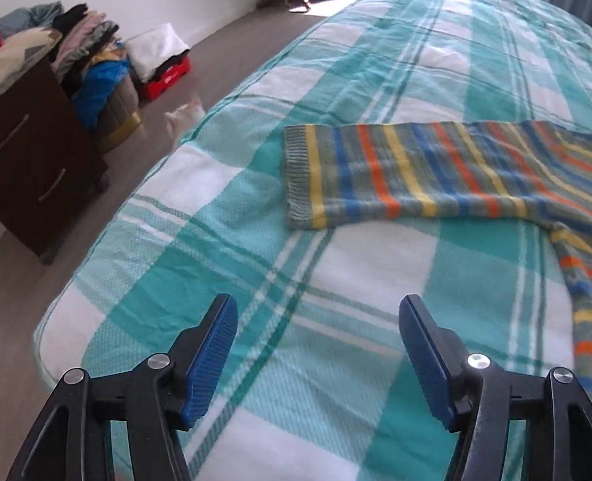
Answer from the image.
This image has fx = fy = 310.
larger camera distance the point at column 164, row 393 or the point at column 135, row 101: The point at column 135, row 101
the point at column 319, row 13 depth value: 64 inches
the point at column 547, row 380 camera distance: 2 inches
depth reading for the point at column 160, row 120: 44 inches
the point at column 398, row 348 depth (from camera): 7 inches
